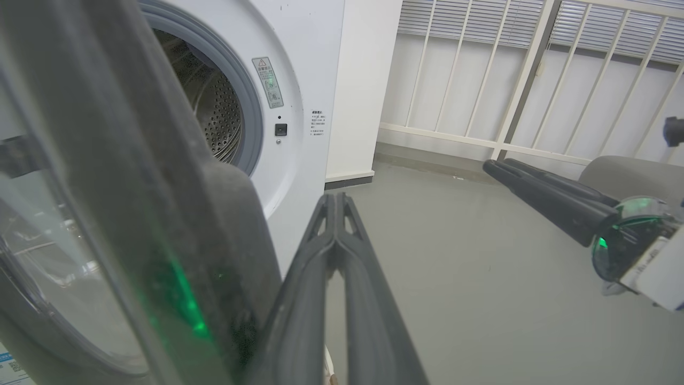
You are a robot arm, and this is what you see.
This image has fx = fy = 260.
Q1. Which is the closer of the two, the surface at x=476, y=309 or the surface at x=289, y=37?
A1. The surface at x=289, y=37.

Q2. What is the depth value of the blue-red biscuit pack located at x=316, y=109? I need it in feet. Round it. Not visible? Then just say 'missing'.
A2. missing

Q3. Point to a railing. Not visible? Then just say 'missing'.
A3. x=525, y=80

